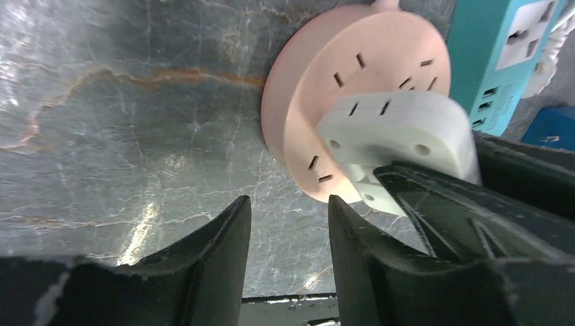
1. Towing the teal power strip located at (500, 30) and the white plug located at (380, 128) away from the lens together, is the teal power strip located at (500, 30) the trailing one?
No.
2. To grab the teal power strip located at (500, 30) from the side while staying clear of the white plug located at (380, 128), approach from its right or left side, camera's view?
Right.
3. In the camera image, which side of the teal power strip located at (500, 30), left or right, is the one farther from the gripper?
Right.
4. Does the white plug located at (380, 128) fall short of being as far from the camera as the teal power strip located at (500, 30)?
Yes.
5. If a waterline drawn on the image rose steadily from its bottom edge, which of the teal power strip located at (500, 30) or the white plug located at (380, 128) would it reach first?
The white plug.
